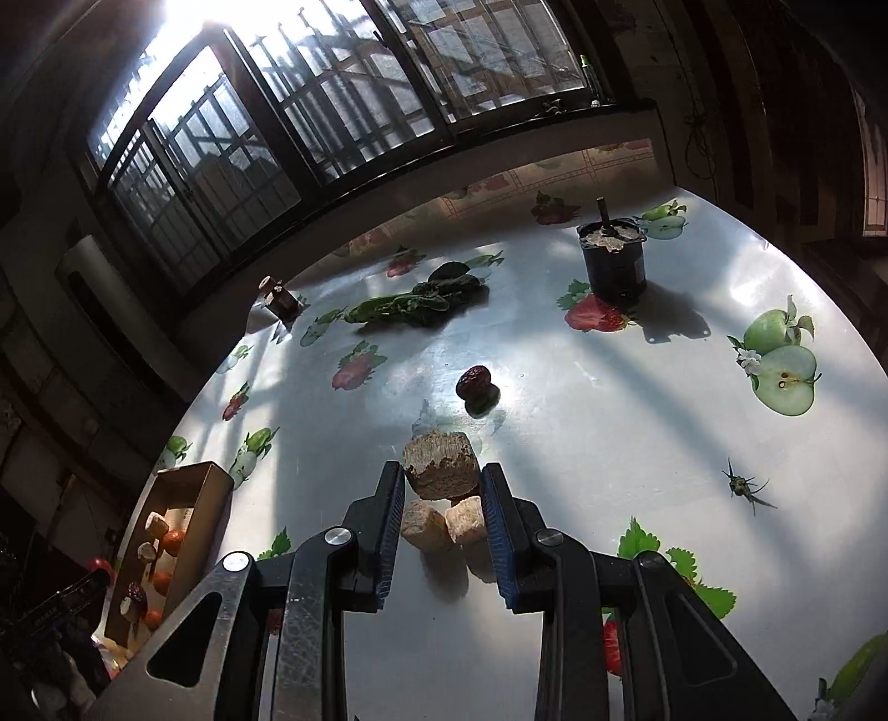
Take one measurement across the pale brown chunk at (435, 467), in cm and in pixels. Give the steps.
Physical size ≈ 2.5 cm
Edge pixels: (408, 479), (474, 452)
Size in pixels = sqrt((474 - 408)^2 + (479 - 452)^2) = 71 px
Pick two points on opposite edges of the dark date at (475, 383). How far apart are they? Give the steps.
Physical size ≈ 3.1 cm
Edge pixels: (466, 401), (484, 366)
Size in pixels = sqrt((484 - 466)^2 + (401 - 366)^2) = 39 px
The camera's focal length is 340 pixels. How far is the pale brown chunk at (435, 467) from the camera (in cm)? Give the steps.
Distance = focal length * physical size / size in pixels = 340 * 2.5 / 71 = 12.0 cm
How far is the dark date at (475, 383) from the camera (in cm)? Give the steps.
Distance = focal length * physical size / size in pixels = 340 * 3.1 / 39 = 27.0 cm
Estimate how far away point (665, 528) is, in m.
0.14
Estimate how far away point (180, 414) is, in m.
1.64
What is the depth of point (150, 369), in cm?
142.3
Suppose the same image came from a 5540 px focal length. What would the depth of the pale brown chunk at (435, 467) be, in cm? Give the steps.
Distance = focal length * physical size / size in pixels = 5540 * 2.5 / 71 = 195.1 cm
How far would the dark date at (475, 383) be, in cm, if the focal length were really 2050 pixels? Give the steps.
Distance = focal length * physical size / size in pixels = 2050 * 3.1 / 39 = 162.9 cm
